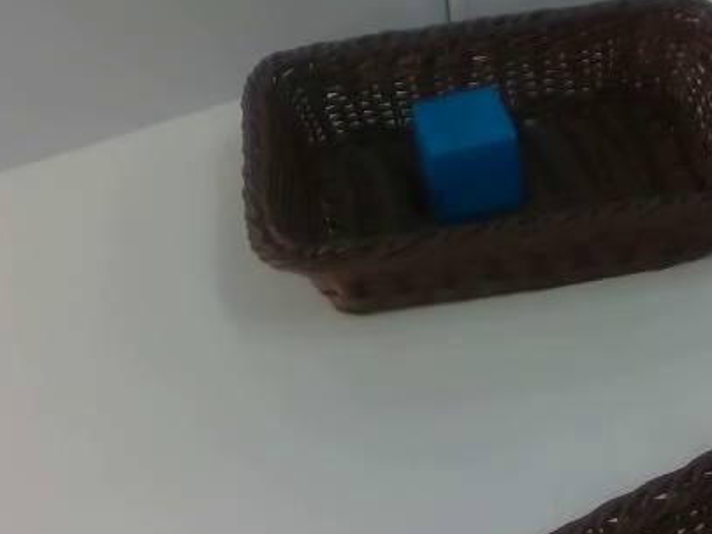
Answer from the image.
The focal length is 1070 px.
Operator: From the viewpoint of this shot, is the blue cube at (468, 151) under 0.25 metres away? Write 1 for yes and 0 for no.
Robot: 0
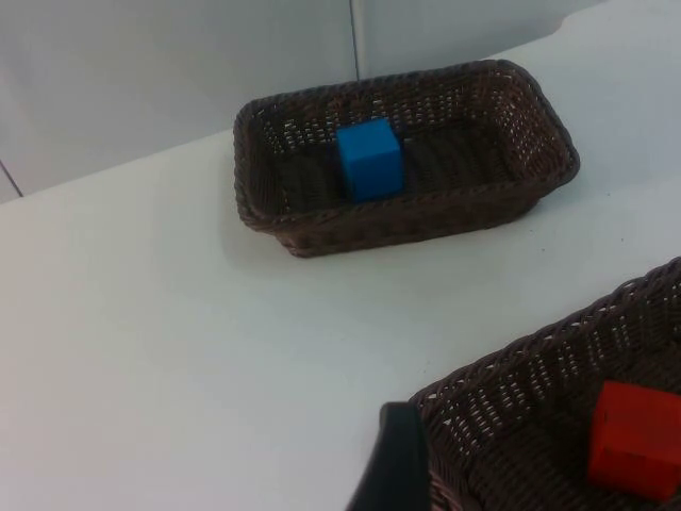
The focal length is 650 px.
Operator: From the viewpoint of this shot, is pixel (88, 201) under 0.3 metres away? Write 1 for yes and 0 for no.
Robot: 0
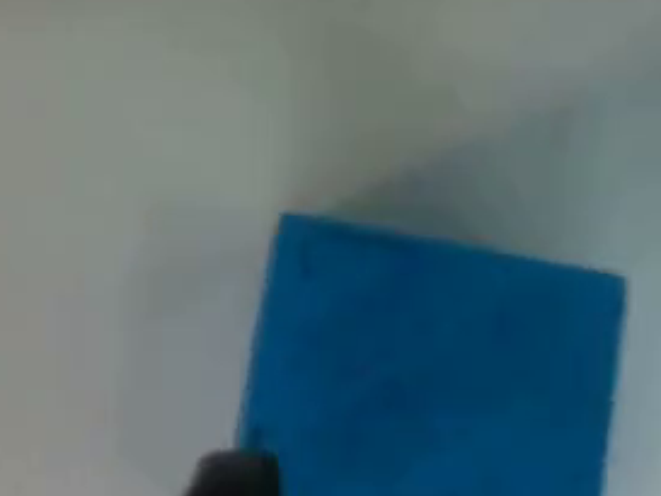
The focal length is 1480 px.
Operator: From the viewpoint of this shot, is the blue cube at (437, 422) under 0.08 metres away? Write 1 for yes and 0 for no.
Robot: 0
